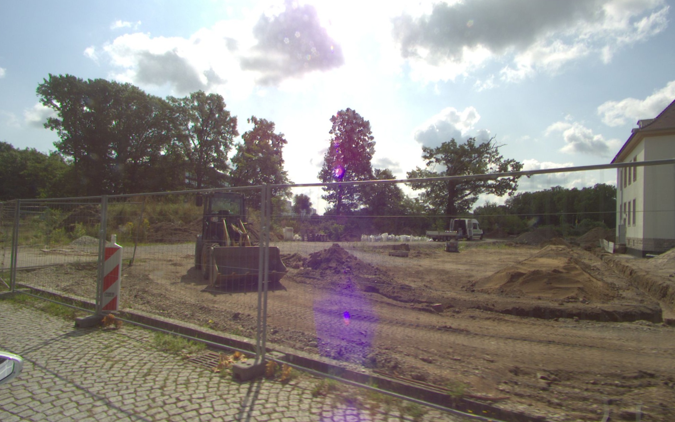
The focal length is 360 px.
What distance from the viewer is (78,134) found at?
68.5 metres

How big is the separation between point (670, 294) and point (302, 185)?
16826mm

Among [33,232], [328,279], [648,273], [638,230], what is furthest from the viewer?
[638,230]

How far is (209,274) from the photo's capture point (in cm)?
978

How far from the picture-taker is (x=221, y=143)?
74.4 meters

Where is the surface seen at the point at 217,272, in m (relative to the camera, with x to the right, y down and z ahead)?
(-2.86, 1.42, 8.51)

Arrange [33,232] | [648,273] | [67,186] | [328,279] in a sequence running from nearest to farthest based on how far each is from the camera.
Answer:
[328,279], [648,273], [33,232], [67,186]

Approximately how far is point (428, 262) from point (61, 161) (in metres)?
83.1

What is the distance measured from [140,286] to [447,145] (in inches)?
2578

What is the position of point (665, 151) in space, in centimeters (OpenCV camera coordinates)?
(2621, -454, 2851)

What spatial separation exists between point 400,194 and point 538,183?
56317 mm

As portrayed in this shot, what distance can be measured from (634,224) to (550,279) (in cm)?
3048

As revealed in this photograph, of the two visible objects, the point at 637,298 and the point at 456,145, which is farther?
the point at 456,145

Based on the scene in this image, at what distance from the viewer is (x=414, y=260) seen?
21.6 meters

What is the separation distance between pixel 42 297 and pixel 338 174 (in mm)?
59720

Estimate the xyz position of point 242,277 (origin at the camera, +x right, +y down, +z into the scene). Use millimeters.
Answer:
(-2384, 1611, 8891)

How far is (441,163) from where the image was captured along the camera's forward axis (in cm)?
6204

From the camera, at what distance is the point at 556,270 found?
11177 millimetres

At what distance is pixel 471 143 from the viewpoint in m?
67.3

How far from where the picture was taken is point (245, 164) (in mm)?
63308

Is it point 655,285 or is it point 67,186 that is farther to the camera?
point 67,186

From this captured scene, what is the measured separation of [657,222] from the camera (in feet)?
93.5

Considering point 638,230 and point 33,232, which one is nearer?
point 33,232
